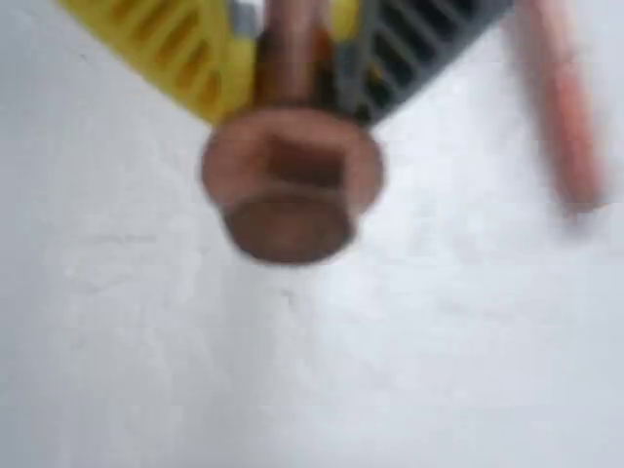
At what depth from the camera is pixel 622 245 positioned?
0.189m

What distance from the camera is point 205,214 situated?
0.200 meters

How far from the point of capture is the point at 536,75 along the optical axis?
0.173 metres

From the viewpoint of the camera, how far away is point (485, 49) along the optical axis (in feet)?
0.566

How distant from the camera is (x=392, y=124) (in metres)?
0.183

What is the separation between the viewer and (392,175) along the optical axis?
19.0 centimetres

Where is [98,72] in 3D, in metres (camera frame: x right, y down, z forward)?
(-0.085, -0.065, 0.187)

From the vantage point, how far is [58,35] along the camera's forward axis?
0.185 meters

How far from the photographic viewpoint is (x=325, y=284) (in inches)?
8.17
